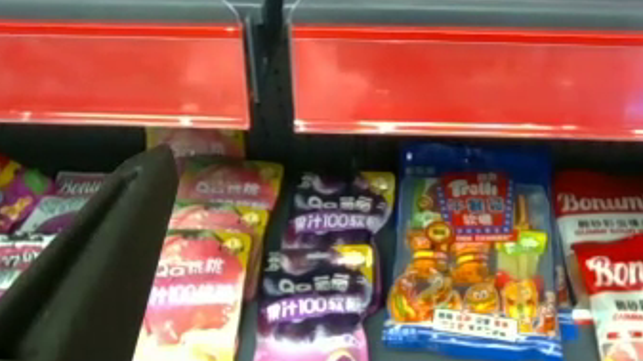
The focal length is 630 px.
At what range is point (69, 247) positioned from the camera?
9.7cm

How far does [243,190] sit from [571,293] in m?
0.351

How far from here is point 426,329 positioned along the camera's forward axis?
0.544 meters

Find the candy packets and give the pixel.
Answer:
[472, 274]

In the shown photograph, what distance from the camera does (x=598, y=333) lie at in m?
0.541

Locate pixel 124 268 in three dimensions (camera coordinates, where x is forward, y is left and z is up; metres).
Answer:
(0.101, 0.031, -0.014)

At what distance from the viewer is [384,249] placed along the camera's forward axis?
0.619 metres

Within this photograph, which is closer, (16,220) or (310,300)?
(310,300)

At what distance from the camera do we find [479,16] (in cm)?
22.4

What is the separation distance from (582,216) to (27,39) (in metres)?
0.535

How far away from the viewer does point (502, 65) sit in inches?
8.79

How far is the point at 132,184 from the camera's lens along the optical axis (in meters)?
0.112

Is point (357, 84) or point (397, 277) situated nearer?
point (357, 84)

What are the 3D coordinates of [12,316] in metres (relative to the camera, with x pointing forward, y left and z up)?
(0.086, 0.041, -0.018)

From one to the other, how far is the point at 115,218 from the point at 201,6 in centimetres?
15.4

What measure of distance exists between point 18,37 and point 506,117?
18.9cm

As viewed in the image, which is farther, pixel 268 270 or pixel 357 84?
pixel 268 270

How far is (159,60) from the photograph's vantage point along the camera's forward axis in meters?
0.245
